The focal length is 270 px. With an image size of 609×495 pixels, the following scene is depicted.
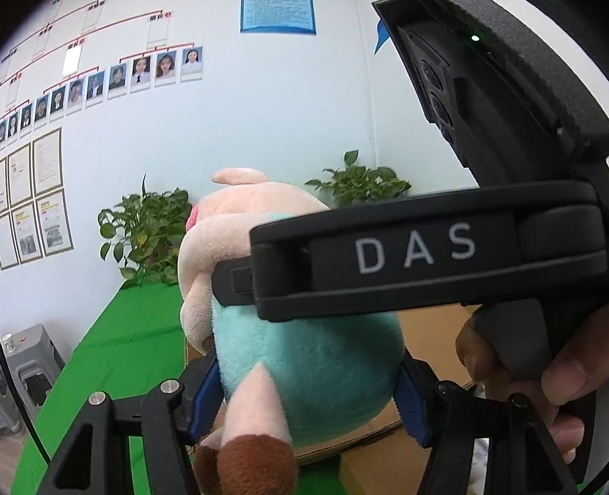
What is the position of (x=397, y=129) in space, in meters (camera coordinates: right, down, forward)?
(0.449, -0.585, 1.164)

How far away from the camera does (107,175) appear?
1009 millimetres

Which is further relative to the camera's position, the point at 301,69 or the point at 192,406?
the point at 301,69

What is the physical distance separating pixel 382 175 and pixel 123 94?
1.367 m

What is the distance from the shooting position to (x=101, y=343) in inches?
17.70

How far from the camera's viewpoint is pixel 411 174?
113.6 cm

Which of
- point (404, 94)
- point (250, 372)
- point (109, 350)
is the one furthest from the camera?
point (404, 94)

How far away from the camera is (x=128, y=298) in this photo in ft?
2.306

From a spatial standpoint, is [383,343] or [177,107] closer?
[383,343]

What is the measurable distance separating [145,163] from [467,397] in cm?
136.3

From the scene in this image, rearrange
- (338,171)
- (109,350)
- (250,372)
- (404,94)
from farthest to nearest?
(338,171), (404,94), (109,350), (250,372)

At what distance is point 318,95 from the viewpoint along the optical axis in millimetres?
1224

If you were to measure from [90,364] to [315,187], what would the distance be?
1160 millimetres

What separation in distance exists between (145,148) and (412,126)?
1239 millimetres

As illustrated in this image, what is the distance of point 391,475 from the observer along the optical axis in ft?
0.485

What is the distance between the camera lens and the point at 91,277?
1063mm

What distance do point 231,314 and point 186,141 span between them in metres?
1.264

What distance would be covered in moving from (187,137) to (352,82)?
90.8cm

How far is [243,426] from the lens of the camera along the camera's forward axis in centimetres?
5.8

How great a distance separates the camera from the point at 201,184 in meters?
1.165

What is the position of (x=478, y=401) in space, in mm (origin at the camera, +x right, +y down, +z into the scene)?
(55, 48, 60)

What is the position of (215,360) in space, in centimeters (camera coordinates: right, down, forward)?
(-3.2, 3.9, 8.5)

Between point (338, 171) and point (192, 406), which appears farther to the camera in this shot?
point (338, 171)
